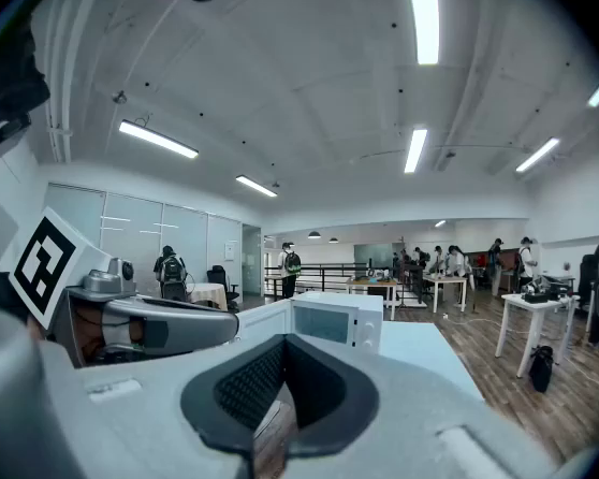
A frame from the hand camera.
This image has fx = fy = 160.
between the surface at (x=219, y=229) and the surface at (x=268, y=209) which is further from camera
surface at (x=268, y=209)
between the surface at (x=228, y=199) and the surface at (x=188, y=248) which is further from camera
surface at (x=228, y=199)
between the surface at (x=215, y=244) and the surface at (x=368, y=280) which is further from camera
surface at (x=215, y=244)
